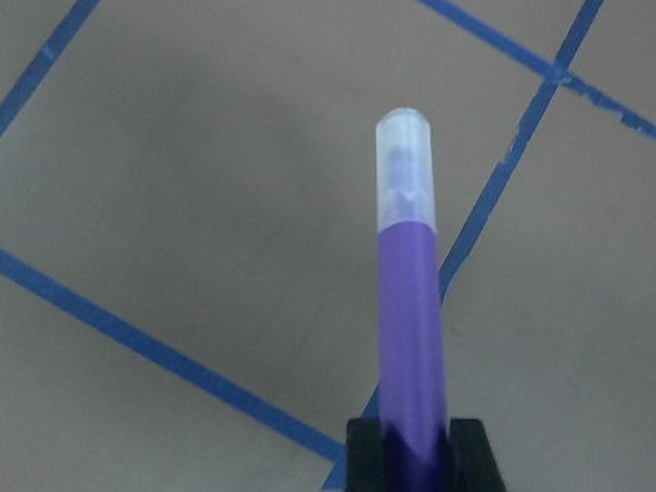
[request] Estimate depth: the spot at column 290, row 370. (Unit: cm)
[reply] 35.9 cm
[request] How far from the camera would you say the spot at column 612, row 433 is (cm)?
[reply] 37.1 cm
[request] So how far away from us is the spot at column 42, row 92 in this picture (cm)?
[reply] 36.1 cm
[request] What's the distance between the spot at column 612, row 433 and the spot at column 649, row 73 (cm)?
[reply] 20.9 cm
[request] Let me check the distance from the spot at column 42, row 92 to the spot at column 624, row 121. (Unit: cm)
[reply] 32.2 cm
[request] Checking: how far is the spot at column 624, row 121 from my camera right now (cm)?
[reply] 39.1 cm
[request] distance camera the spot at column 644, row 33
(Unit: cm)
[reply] 39.8 cm
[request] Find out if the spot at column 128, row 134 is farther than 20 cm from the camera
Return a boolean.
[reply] True
